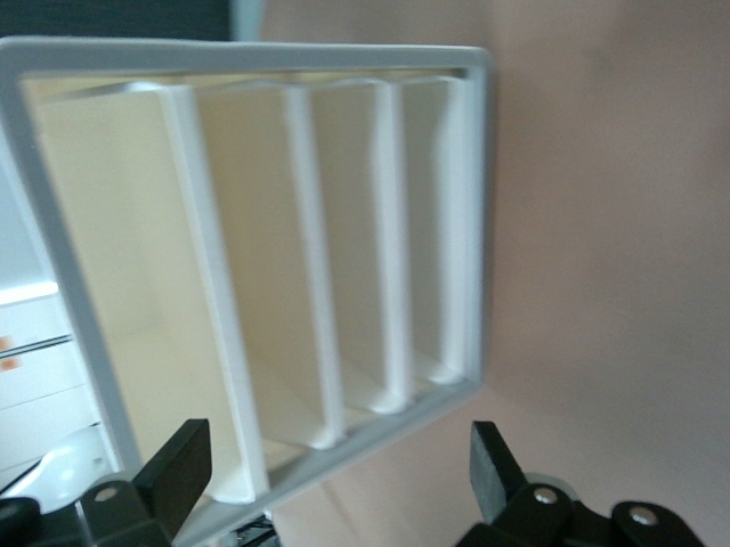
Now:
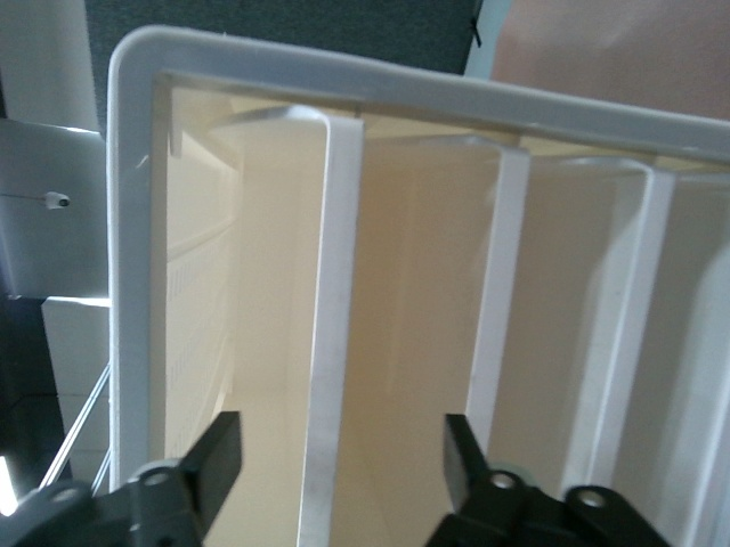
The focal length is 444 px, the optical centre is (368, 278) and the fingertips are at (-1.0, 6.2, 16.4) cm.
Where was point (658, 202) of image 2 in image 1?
[394, 102]
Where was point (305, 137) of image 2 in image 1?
[146, 102]
